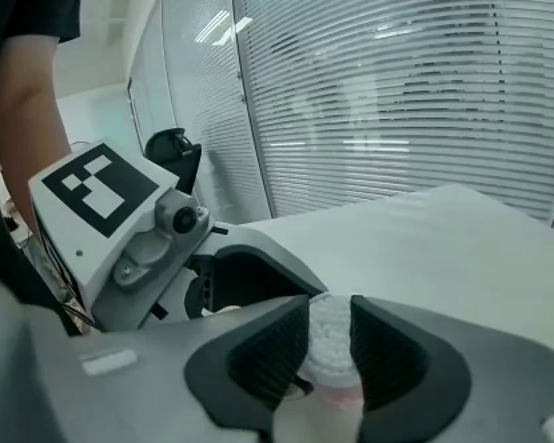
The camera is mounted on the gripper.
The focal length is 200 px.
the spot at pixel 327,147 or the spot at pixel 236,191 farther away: spot at pixel 236,191
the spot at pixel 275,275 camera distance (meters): 0.159
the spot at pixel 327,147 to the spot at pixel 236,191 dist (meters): 0.790
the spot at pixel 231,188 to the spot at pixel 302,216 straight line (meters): 1.080
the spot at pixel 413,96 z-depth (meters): 0.391
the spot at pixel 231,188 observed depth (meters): 1.384
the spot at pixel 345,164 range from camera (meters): 0.663
